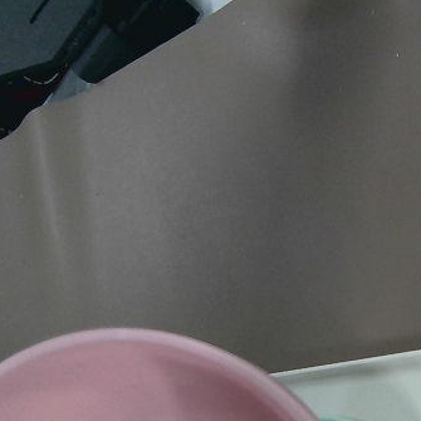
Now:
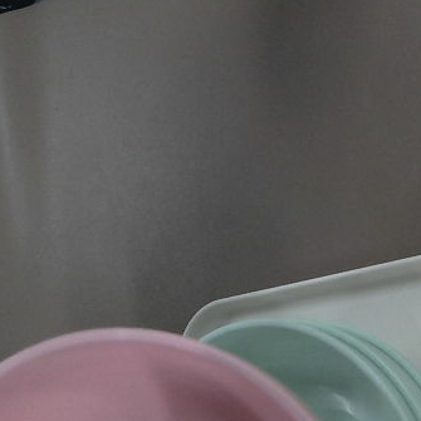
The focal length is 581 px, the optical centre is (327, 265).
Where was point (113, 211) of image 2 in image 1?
[155, 292]
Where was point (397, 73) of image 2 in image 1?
[398, 186]
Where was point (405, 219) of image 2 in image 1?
[409, 315]
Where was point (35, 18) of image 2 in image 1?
[75, 110]
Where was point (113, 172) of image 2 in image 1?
[153, 257]
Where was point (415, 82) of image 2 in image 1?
[414, 195]
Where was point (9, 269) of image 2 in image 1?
[63, 338]
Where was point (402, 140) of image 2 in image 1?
[405, 245]
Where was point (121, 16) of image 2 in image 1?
[153, 115]
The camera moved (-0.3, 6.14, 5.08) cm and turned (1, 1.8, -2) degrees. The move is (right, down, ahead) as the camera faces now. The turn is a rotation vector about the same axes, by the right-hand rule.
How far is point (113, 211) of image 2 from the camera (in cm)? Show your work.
In image 1: (155, 292)
Lens distortion: small
Without the rotation = (155, 292) rotated by (-1, -1.8, 2) degrees = (134, 296)
Shift in y = 296 - 211 = 85 px
Pixels from centre = 296 - 265 = 31 px
Depth = (focal length × move down - pixels from centre × move ahead) / shift = (581 × 6.14 - 31 × 5.08) / 85 = (3567.34 - 157.48) / 85 = 3409.86 / 85 = 40.1 cm
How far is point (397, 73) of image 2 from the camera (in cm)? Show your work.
In image 1: (398, 186)
Lens distortion: small
Without the rotation = (398, 186) rotated by (-1, -1.8, 2) degrees = (382, 199)
Shift in y = 199 - 73 = 126 px
Pixels from centre = 199 - 265 = -66 px
Depth = (focal length × move down - pixels from centre × move ahead) / shift = (581 × 6.14 - (-66) × 5.08) / 126 = (3567.34 - (-335.28)) / 126 = 3902.62 / 126 = 31.0 cm
